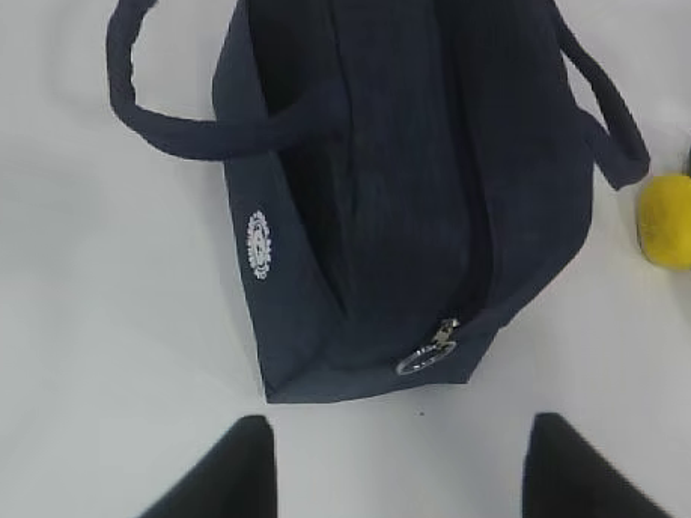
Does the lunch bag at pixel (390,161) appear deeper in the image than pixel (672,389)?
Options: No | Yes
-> No
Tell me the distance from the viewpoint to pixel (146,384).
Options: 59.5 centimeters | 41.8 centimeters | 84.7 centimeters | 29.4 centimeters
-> 41.8 centimeters
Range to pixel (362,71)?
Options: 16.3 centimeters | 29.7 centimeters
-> 29.7 centimeters
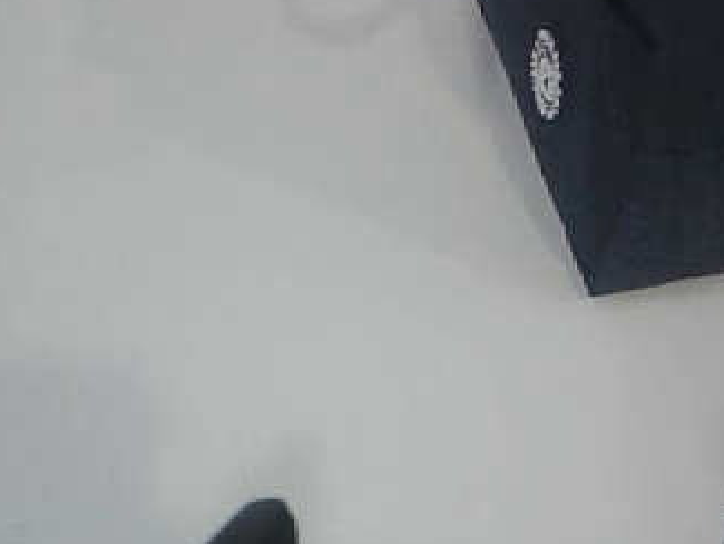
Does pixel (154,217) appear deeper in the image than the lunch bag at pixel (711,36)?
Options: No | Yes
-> Yes
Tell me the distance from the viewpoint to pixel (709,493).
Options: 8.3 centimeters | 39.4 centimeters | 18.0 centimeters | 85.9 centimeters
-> 39.4 centimeters
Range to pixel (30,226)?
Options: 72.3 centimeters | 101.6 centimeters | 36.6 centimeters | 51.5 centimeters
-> 51.5 centimeters
